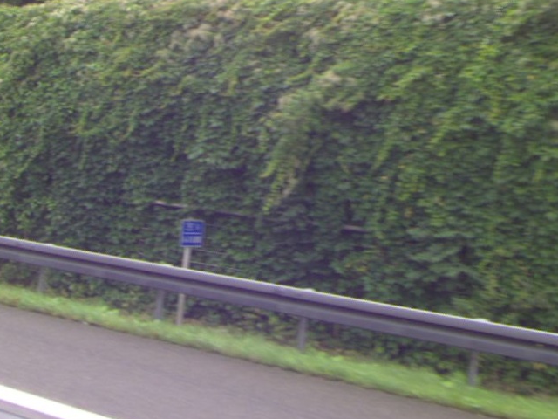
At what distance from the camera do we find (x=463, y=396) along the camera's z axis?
848 cm

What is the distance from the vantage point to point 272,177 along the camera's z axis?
470 inches

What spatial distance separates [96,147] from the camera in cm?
1323

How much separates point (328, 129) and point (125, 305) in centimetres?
432

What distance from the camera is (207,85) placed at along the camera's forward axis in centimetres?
1236

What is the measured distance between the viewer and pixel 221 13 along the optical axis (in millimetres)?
12631

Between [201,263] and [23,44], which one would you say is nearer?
[201,263]

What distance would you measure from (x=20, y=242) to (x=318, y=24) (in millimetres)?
5015

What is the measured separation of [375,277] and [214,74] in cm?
363

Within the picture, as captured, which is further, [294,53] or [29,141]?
[29,141]

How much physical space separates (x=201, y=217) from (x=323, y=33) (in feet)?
10.5

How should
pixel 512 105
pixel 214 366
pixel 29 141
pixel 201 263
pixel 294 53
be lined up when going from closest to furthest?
pixel 214 366 < pixel 512 105 < pixel 294 53 < pixel 201 263 < pixel 29 141

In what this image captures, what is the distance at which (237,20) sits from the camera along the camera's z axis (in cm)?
1246

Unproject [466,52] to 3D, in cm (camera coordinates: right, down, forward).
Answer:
(229, -187, 1092)

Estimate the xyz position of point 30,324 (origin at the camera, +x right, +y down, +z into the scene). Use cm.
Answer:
(-281, 125, 952)

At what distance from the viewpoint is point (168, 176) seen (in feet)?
42.2

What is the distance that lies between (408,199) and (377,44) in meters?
2.00

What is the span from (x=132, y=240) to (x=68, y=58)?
9.99 ft

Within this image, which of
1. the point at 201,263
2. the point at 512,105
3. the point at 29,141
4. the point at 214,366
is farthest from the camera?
the point at 29,141

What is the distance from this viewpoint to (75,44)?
13602 mm

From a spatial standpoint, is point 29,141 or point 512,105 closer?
point 512,105

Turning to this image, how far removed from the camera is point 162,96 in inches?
499

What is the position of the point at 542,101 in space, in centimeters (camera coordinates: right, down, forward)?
(299, -119, 1015)
